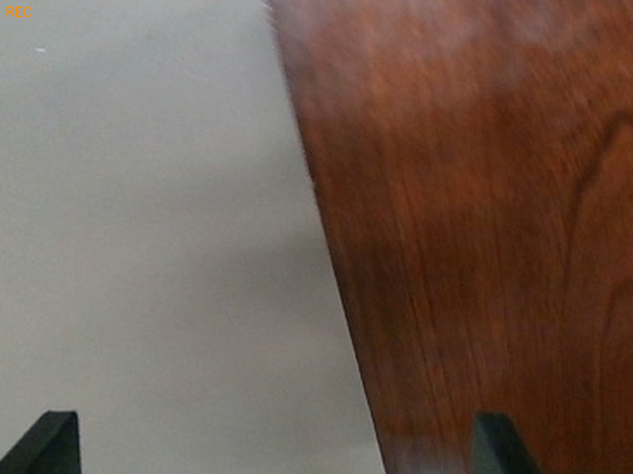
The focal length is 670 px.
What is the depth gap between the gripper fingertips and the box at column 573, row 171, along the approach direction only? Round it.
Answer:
17 cm along the approach axis.
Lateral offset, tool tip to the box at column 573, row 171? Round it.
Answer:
14 cm to the right, approximately.
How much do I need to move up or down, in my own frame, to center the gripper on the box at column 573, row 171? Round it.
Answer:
About 5 cm up.
